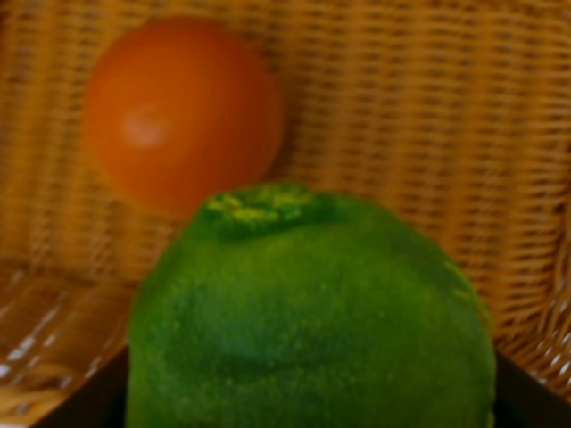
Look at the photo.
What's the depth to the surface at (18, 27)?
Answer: around 20.7 centimeters
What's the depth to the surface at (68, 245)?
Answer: around 21.4 centimeters
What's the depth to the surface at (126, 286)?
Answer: around 21.2 centimeters
